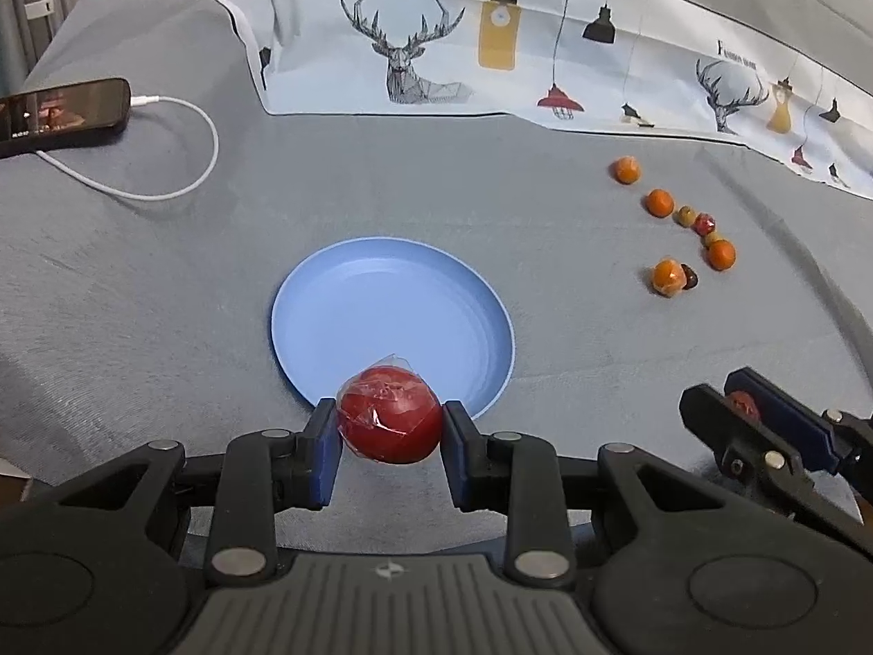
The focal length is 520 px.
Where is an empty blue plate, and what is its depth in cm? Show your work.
Pixel: (389, 310)
Edges: (272, 313), (513, 333)
Apparent size = sqrt((513 - 272)**2 + (333 - 313)**2) = 242 px
True size ~ 19.9 cm
Depth = focal length * true size / apparent size = 520 * 19.9 / 242 = 42.8 cm
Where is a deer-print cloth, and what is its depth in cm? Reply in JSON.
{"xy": [513, 54], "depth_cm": 73.5}
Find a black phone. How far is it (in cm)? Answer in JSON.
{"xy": [32, 121], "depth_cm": 29.0}
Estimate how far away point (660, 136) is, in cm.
73.0
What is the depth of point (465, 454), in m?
0.107
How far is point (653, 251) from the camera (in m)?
0.558
